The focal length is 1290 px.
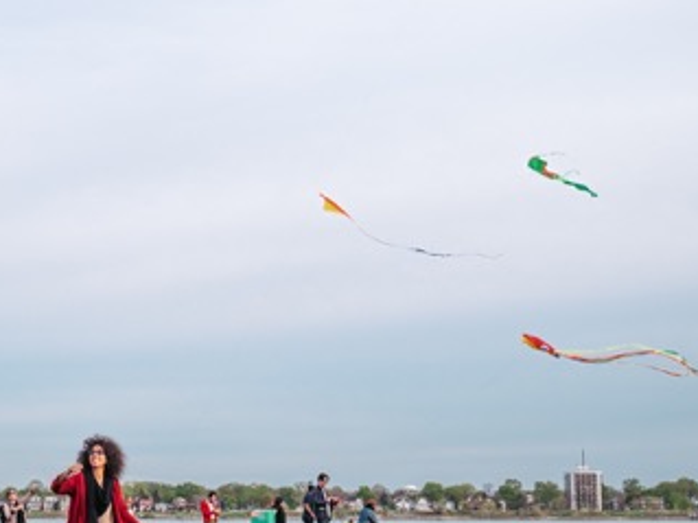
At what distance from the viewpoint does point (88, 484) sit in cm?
1501

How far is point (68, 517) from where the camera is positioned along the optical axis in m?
15.0

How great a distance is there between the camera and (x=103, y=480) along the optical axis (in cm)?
1516

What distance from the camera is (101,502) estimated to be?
15.0m

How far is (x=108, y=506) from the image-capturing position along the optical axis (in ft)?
49.6
